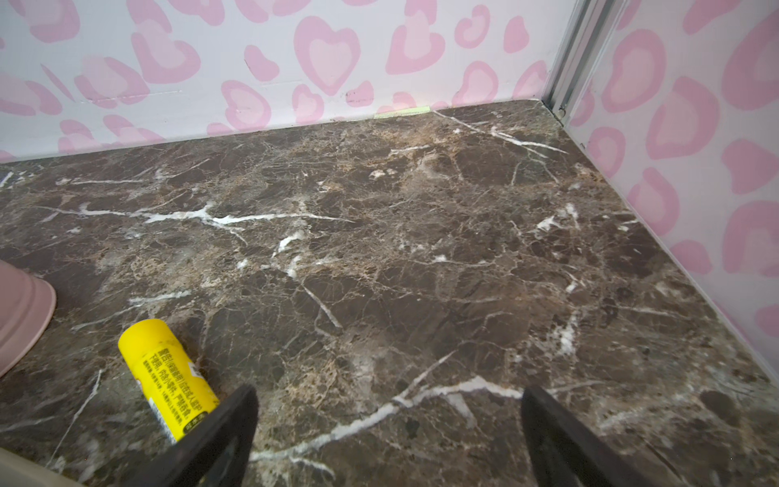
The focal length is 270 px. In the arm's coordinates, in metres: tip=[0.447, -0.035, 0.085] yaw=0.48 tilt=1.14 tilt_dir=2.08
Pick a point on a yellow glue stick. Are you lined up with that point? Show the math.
Yellow glue stick: at (179, 394)
Spot straight below the gripper: (397, 430)
Error right in the image ≈ -0.116 m
Error up in the image ≈ 0.013 m
Image right, in the arm's axes = (cos(yaw), sin(yaw)) = (cos(0.48), sin(0.48)) = (0.887, 0.462)
Image up, in the arm's axes = (-sin(yaw), cos(yaw)) = (-0.462, 0.887)
Move = error right · image right + error up · image up = -0.116 · (0.887, 0.462) + 0.013 · (-0.462, 0.887) = (-0.109, -0.042) m
Target = tip + move = (0.447, -0.035) + (-0.109, -0.042) = (0.338, -0.077) m
Length of the move = √((-0.109)² + (-0.042)²) = 0.117 m
Lined up (within 0.02 m)? 0.117 ≥ 0.02, so no
